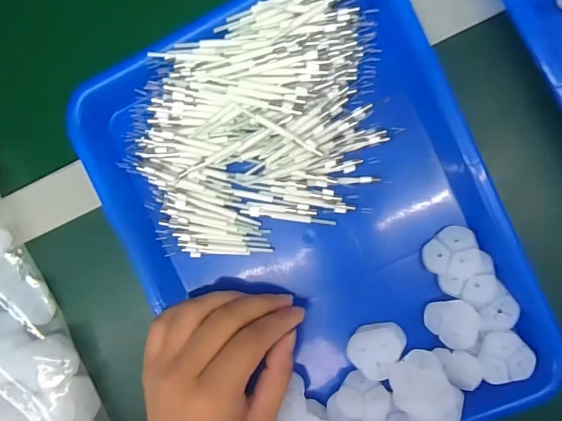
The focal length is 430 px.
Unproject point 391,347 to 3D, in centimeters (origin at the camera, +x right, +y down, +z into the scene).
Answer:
(8.0, 9.8, 30.1)

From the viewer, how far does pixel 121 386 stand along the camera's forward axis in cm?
35.5

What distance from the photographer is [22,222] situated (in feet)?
1.142

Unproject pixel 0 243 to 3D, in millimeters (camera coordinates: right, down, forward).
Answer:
(-219, 26, 341)

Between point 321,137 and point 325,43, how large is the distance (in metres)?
0.061

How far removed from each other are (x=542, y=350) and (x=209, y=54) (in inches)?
11.90

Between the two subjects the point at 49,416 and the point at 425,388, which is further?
the point at 49,416

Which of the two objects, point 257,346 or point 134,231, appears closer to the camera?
point 257,346

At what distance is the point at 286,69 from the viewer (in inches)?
11.73

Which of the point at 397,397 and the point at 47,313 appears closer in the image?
the point at 397,397

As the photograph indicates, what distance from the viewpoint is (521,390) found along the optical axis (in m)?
0.284

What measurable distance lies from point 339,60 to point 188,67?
10.3cm

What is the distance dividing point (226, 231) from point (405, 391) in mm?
168

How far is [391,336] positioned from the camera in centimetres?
30.3

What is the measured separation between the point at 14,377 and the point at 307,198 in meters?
0.264

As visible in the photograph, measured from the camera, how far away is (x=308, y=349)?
329 mm

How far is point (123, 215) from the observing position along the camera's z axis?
32.3 centimetres

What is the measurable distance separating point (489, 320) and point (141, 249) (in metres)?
0.254

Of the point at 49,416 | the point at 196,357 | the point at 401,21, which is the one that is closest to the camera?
the point at 196,357

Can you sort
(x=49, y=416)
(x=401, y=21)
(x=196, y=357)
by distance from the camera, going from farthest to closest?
1. (x=49, y=416)
2. (x=401, y=21)
3. (x=196, y=357)

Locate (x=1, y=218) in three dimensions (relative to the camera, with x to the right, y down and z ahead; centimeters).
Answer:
(-21.9, 0.7, 34.4)

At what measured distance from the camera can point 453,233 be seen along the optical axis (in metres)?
0.301

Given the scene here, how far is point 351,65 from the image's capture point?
305mm
